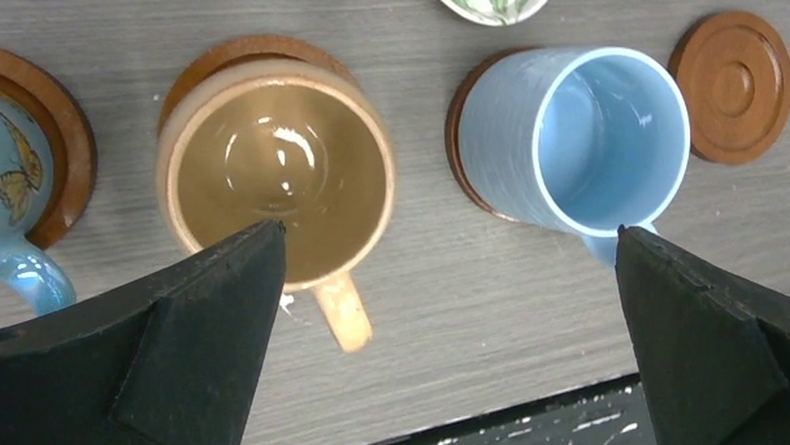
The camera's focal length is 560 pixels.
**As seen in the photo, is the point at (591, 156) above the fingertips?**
yes

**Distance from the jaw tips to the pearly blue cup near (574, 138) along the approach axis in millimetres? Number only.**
159

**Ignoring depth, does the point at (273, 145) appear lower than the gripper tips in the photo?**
no

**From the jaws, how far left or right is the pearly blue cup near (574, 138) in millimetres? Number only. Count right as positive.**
76

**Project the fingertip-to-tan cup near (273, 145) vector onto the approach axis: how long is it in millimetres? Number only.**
109

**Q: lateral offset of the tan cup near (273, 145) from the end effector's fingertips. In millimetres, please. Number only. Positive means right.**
-92

